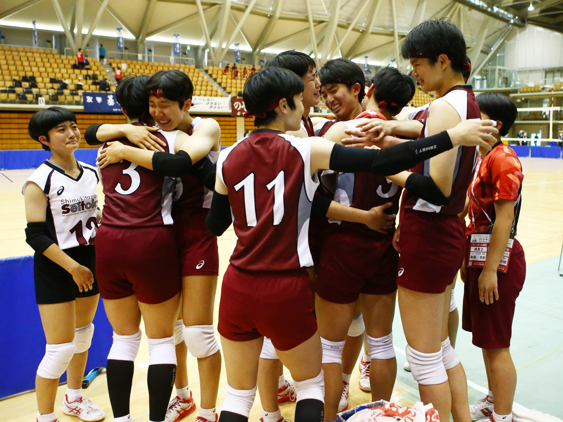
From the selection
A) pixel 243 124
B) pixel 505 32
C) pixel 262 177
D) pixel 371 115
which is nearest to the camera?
pixel 262 177

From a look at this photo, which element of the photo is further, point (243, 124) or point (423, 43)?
point (243, 124)

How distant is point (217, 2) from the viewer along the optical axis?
22752 mm

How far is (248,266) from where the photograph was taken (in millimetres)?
1679

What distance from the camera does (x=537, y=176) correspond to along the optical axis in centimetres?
1600

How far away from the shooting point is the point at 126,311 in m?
2.25

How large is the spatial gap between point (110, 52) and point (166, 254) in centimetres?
2237

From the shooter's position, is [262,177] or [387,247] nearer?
[262,177]

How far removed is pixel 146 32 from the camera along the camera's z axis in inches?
940

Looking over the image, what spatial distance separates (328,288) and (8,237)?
673cm

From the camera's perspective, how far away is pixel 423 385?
2027 mm

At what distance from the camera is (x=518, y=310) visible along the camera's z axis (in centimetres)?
423

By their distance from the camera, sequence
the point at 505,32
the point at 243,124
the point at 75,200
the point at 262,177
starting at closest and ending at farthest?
the point at 262,177
the point at 75,200
the point at 243,124
the point at 505,32

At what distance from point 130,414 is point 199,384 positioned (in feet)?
2.14

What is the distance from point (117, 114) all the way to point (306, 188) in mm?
19486

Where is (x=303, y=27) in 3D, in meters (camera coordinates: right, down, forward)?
(1.37, -11.29, 27.02)

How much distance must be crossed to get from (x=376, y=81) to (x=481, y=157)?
795 mm

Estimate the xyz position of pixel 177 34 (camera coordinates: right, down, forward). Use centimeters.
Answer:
(-567, -964, 2394)

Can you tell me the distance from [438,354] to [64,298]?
1.96 meters

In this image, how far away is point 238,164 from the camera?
1681 millimetres

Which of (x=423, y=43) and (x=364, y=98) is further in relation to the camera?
(x=364, y=98)

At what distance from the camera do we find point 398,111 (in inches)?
91.9

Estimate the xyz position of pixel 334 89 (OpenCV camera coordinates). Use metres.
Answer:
(0.27, -0.63, 2.29)
